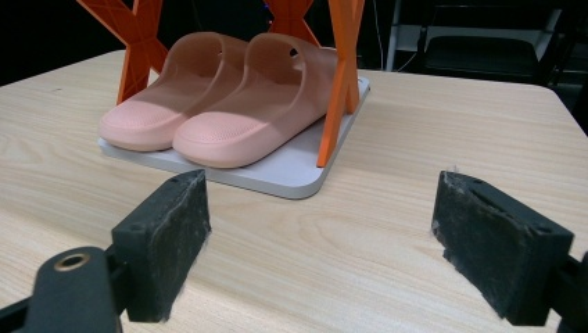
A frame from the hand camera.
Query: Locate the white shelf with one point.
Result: (290,178)
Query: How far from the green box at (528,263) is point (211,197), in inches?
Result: There isn't a green box in this view.
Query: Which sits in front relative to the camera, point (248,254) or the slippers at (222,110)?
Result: From the camera's viewpoint, the closer of point (248,254) and the slippers at (222,110) is point (248,254).
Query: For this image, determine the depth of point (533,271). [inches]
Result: The camera is separated from point (533,271) by 2.5 inches.
